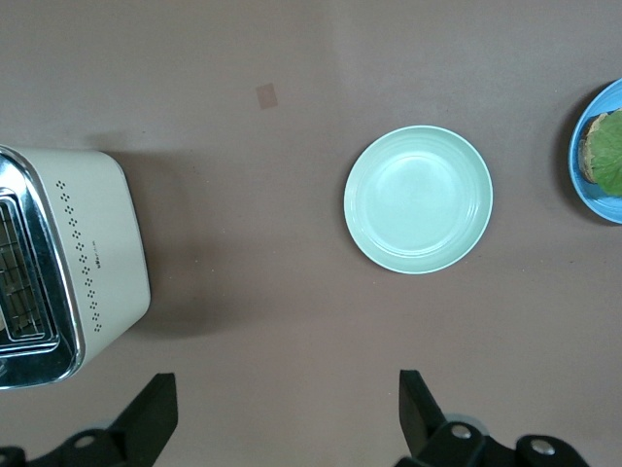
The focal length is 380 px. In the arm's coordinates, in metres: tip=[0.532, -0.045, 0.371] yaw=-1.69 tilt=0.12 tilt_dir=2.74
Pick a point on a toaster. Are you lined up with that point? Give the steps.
Toaster: at (74, 281)
Going straight down, the gripper lands at: (315, 228)
Error right in the picture ~ -0.242 m
Error up in the picture ~ -0.022 m
Picture right, in the arm's axes = (cos(yaw), sin(yaw)) = (cos(-1.69), sin(-1.69)) = (-0.119, -0.993)
Picture up, in the arm's axes = (-sin(yaw), cos(yaw)) = (0.993, -0.119)
Move = error right * picture right + error up * picture up = -0.242 * (-0.119, -0.993) + (-0.022) * (0.993, -0.119) = (0.007, 0.243) m
New position = tip + move = (0.532, -0.045) + (0.007, 0.243) = (0.539, 0.198) m
Length of the move = sqrt(0.007**2 + 0.243**2) = 0.243 m
Lined up (within 0.02 m)? 0.243 >= 0.02, so no
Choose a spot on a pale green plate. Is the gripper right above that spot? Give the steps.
Pale green plate: at (418, 203)
Going straight down, the gripper lands at: (315, 228)
Error right in the picture ~ 0.143 m
Error up in the picture ~ 0.033 m
Picture right, in the arm's axes = (cos(yaw), sin(yaw)) = (cos(-1.69), sin(-1.69)) = (-0.119, -0.993)
Picture up, in the arm's axes = (-sin(yaw), cos(yaw)) = (0.993, -0.119)
Move = error right * picture right + error up * picture up = 0.143 * (-0.119, -0.993) + 0.033 * (0.993, -0.119) = (0.016, -0.146) m
New position = tip + move = (0.532, -0.045) + (0.016, -0.146) = (0.548, -0.191) m
Length of the move = sqrt(0.016**2 + (-0.146)**2) = 0.147 m
Lined up (within 0.02 m)? 0.147 >= 0.02, so no
